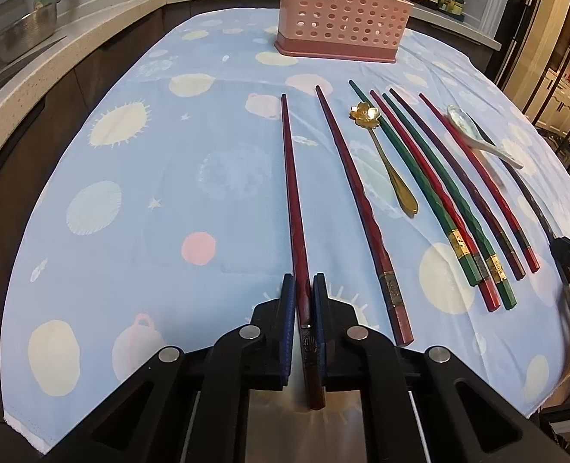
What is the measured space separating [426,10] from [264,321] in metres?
1.180

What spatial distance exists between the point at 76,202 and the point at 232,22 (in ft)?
1.440

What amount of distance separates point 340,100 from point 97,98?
0.460 meters

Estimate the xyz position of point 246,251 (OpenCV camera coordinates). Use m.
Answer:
(-0.021, 0.011, 0.139)

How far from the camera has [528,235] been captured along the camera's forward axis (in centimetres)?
15.8

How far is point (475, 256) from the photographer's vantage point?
14.0cm

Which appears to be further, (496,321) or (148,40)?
(148,40)

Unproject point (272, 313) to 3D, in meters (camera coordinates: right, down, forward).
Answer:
(-0.005, 0.031, 0.096)

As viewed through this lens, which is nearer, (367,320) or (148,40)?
(367,320)

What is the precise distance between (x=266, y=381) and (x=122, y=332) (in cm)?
8.7

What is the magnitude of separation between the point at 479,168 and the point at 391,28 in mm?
245

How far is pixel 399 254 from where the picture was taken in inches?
5.63

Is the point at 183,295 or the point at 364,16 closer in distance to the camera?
the point at 183,295

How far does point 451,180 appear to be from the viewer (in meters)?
0.176

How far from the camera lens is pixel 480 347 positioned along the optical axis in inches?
4.39

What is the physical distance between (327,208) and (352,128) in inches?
3.60

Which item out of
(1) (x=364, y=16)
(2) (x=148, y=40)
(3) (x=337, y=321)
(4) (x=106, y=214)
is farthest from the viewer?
(2) (x=148, y=40)

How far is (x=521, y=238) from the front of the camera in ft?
0.498

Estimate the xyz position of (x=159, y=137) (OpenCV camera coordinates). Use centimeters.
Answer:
(-10.1, -7.2, 18.5)

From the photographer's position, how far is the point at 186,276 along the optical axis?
0.422 ft

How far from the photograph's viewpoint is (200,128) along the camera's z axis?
7.60 inches

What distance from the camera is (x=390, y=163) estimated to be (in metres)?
0.186

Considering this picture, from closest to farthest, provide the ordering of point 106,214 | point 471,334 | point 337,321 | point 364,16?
point 337,321, point 471,334, point 106,214, point 364,16
